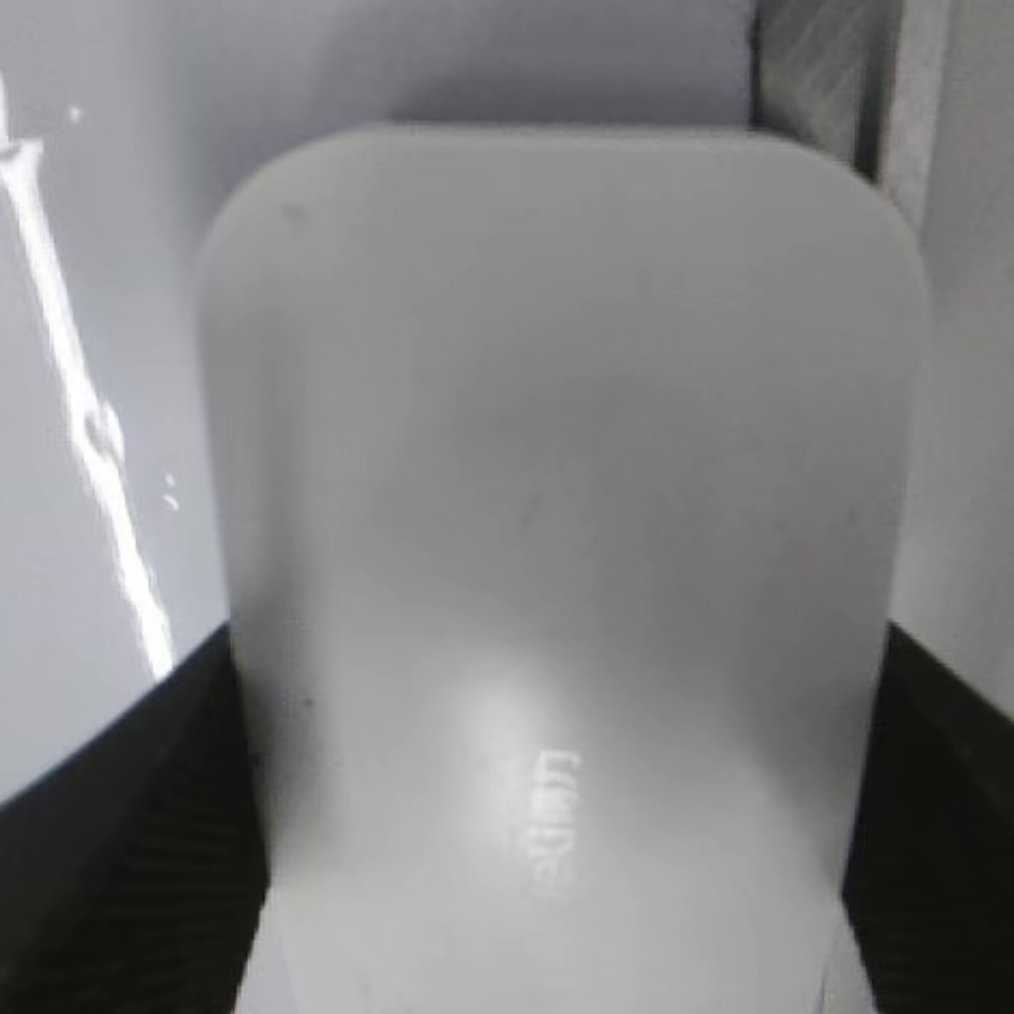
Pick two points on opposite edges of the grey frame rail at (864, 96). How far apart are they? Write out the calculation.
Actual size ≈ 2.0 cm
Opposite edges: (755, 84), (937, 105)
Size in the image = √((937 − 755)² + (105 − 84)²) = 183 px
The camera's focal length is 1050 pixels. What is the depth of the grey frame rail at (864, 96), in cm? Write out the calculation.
Distance = focal length × actual size / size in the image = 1050 × 2.0 / 183 = 11.5 cm
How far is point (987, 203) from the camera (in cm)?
11.7
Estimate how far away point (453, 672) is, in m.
0.102
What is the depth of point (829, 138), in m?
0.110
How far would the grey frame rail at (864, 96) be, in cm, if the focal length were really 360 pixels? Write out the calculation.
Distance = focal length × actual size / size in the image = 360 × 2.0 / 183 = 3.9 cm
